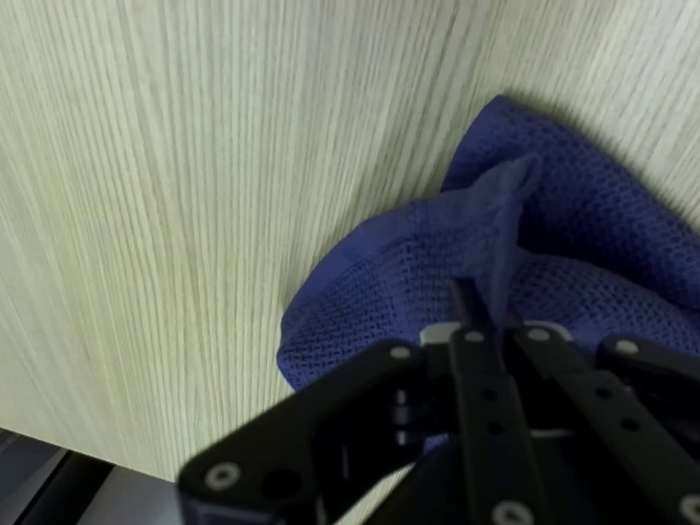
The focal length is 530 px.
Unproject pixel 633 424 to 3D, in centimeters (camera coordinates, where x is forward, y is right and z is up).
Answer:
(8.6, 4.7, -2.7)

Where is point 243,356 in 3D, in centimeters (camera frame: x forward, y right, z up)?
(39.9, -7.8, -7.0)

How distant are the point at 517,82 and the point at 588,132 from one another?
38mm

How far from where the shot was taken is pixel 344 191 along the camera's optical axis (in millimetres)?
275

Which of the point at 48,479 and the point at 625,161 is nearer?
the point at 625,161

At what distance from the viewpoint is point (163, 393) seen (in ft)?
1.533

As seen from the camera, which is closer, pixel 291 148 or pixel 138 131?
pixel 291 148

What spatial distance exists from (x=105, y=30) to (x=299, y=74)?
9.5cm

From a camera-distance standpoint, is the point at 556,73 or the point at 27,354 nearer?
the point at 556,73

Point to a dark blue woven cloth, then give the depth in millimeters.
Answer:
(609, 211), 224 millimeters

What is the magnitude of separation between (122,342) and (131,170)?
178mm

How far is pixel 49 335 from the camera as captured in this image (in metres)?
0.455

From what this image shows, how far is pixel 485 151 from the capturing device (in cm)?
22.4

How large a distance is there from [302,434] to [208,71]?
8.11 inches

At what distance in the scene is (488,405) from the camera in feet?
0.301

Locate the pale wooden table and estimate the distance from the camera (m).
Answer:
[163,182], 0.307 m

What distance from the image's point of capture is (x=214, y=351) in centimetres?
40.4

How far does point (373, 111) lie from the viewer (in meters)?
0.242

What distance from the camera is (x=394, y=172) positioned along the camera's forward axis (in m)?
0.259
